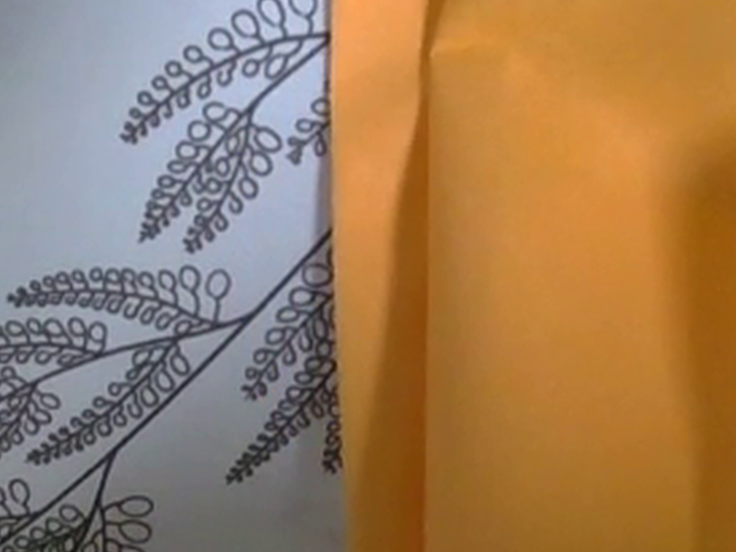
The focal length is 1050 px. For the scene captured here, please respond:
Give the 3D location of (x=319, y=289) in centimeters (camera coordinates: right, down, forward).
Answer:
(-0.4, 0.1, 8.5)

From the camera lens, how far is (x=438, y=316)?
0.259 feet

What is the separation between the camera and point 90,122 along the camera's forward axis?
3.19 inches

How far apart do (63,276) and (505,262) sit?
35mm

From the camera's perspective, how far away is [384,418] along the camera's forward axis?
0.085m

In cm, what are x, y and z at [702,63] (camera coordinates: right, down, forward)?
(2.3, -1.5, 7.4)

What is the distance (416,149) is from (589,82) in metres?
0.014

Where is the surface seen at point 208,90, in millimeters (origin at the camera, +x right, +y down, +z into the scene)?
(-12, -14, 81)

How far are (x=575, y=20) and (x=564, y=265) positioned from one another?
1.7 cm

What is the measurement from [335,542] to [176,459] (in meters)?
0.015

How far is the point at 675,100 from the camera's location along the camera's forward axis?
0.075 meters

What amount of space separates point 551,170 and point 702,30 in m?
0.014

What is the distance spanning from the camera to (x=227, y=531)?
8.9 cm

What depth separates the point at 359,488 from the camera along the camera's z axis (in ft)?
0.283

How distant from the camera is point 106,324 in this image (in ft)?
0.278

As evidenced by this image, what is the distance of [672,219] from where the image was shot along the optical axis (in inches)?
3.01

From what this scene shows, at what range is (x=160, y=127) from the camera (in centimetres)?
8.2
